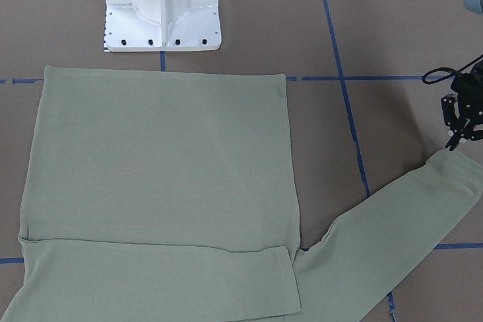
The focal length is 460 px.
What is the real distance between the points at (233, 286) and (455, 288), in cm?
40.7
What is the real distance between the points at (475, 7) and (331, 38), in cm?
29.1
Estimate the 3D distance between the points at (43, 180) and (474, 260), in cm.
83.1
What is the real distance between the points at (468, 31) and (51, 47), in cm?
98.9
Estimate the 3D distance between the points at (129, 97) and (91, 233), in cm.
31.2
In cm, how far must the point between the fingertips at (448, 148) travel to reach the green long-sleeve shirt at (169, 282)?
63.0
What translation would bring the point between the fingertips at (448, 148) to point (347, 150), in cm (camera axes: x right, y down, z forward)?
-20.3, 0.4, 1.1
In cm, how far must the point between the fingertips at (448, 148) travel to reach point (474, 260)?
23.3
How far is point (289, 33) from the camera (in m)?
1.067
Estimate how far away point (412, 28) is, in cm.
109.5
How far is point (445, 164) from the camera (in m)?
0.937
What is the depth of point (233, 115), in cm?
96.3
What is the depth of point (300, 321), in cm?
78.9
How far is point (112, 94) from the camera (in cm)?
97.4
